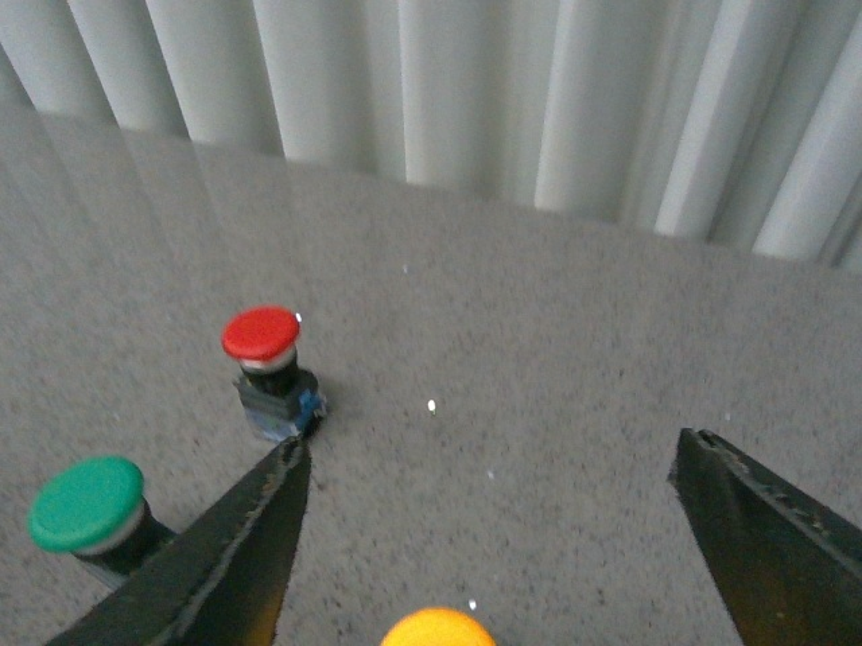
If the photo were rotated 180 degrees, which side of the green button near (76, 512) would the red-capped button near (261, 333) be on, right or left?
=> left
Camera's view: is rightward or leftward the way to push the red-capped button near (261, 333) so it ends up touching the green button near (76, 512)?
=> leftward
